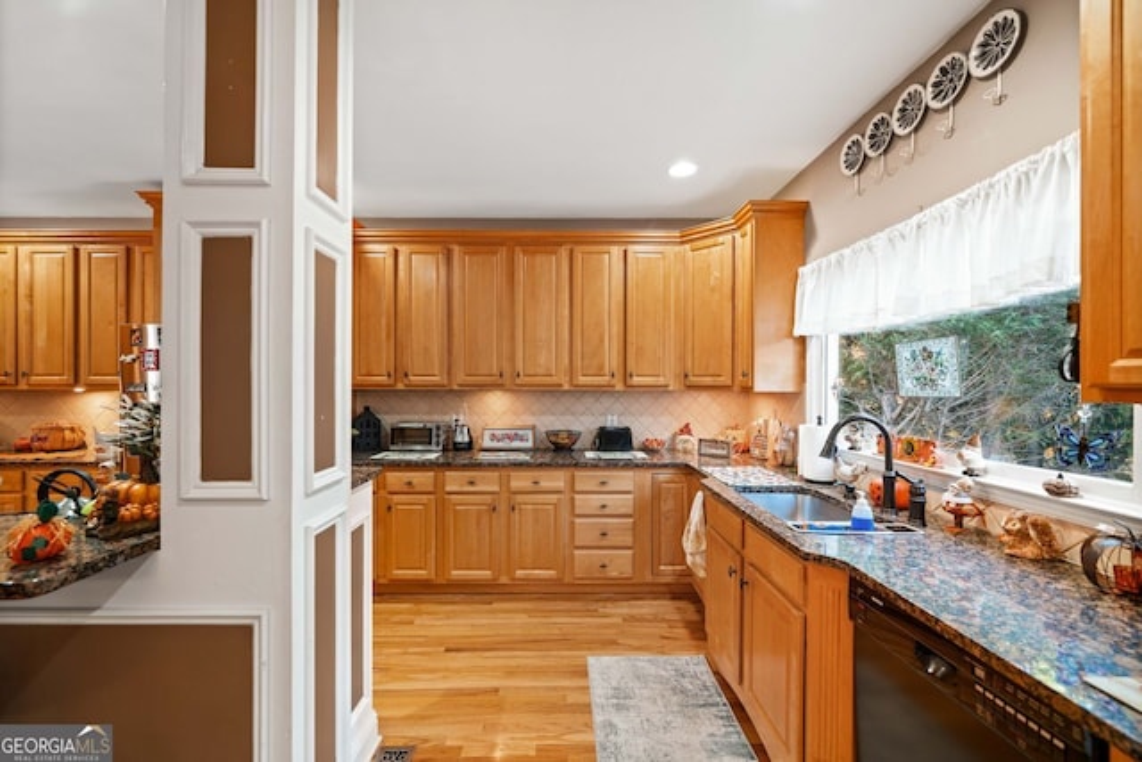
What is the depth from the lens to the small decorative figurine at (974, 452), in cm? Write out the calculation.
Edge pixels: (971, 435), (981, 476)
Actual size parallel to the image plane ≈ 15.3 cm
Size in the image = sqrt((981 - 971)^2 + (476 - 435)^2) = 42 px
Focal length ≈ 540 px
Depth = focal length * actual size / size in the image = 540 * 15.3 / 42 = 196.7 cm
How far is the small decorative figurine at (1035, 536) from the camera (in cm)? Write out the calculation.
Edge pixels: (999, 536), (1058, 536)
Actual size parallel to the image plane ≈ 17.2 cm
Size in the image = 1058 - 999 = 59 px
Depth = focal length * actual size / size in the image = 540 * 17.2 / 59 = 157.4 cm
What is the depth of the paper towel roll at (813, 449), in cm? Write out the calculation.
Edge pixels: (815, 424), (816, 482)
Actual size parallel to the image plane ≈ 30.2 cm
Size in the image = sqrt((816 - 815)^2 + (482 - 424)^2) = 58 px
Depth = focal length * actual size / size in the image = 540 * 30.2 / 58 = 281.2 cm
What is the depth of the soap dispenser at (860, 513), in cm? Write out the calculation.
Edge pixels: (862, 491), (862, 531)
Actual size parallel to the image plane ≈ 14.1 cm
Size in the image = 531 - 491 = 40 px
Depth = focal length * actual size / size in the image = 540 * 14.1 / 40 = 190.3 cm
